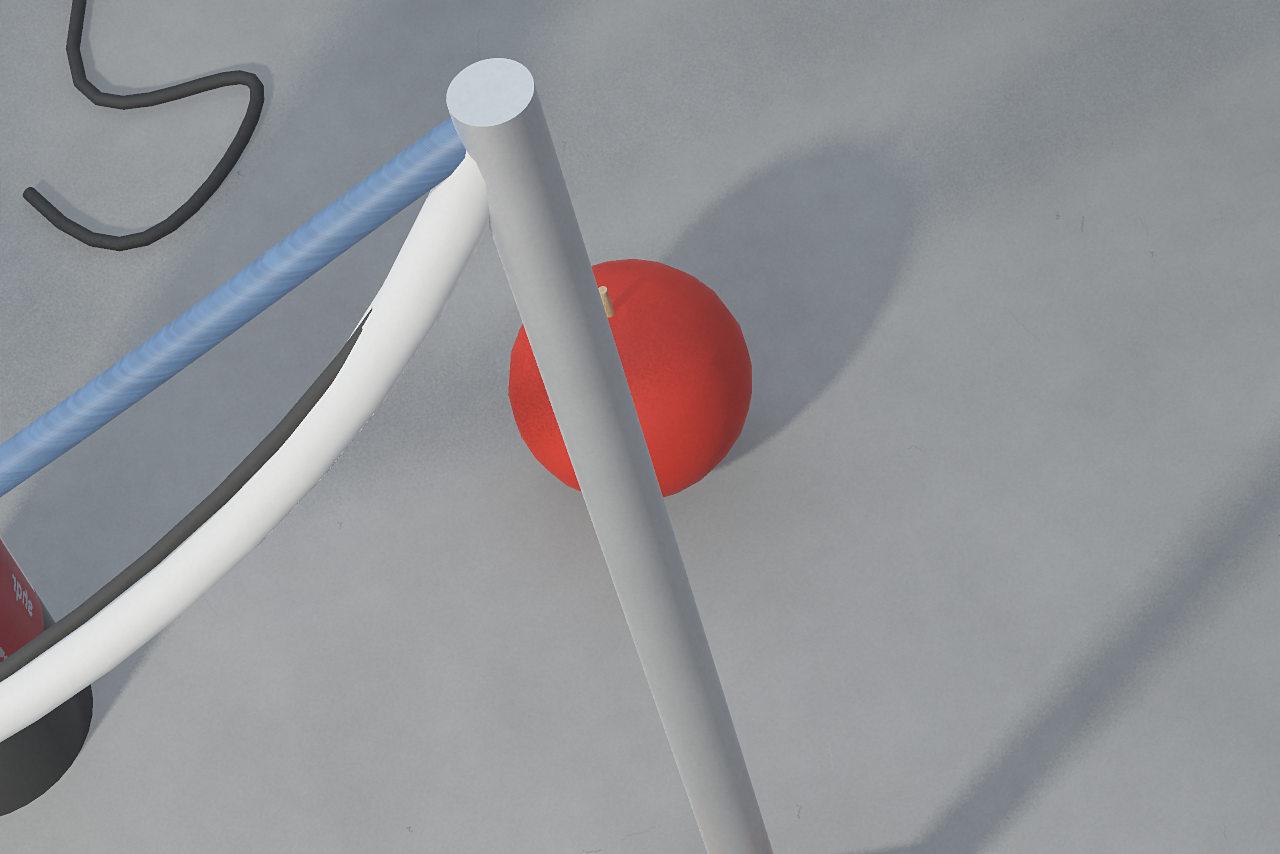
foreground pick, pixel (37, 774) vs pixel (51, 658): Pixel (51, 658).
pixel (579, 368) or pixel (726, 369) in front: Pixel (579, 368).
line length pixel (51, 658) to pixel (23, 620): 20.7 centimetres.
